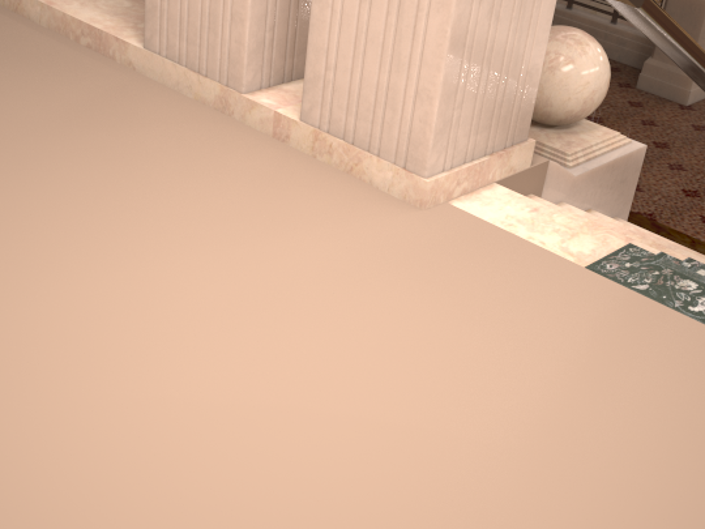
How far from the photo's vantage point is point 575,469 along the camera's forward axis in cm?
322

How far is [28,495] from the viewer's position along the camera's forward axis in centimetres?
286

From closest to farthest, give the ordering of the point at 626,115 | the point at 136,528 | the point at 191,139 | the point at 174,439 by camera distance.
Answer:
the point at 136,528, the point at 174,439, the point at 191,139, the point at 626,115

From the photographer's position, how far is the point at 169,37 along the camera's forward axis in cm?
535

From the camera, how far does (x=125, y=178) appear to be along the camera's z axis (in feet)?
14.9

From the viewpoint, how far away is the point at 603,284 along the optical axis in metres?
4.21

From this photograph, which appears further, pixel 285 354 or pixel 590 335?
pixel 590 335

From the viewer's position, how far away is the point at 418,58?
4.39 meters

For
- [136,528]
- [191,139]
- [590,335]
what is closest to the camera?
[136,528]

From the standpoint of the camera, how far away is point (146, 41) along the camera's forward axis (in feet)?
17.9

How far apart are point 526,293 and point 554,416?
0.74 metres

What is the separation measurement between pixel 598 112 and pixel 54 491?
6.51 metres

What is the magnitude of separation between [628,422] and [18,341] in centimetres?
185

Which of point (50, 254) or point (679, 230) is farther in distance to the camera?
point (679, 230)

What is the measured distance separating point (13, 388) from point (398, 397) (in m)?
1.12

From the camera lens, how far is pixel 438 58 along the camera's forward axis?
4.33 m

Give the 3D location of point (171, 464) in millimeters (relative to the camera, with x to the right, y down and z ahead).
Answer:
(-483, 534, 3033)

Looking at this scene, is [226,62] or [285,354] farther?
[226,62]

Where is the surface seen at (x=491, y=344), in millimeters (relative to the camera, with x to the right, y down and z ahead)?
(452, 261, 3757)

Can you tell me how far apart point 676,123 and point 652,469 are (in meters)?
5.79

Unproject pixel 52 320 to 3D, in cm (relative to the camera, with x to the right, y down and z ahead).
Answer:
(-94, 18, 358)

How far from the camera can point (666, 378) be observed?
3.70 meters

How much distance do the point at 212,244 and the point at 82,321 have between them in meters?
0.69
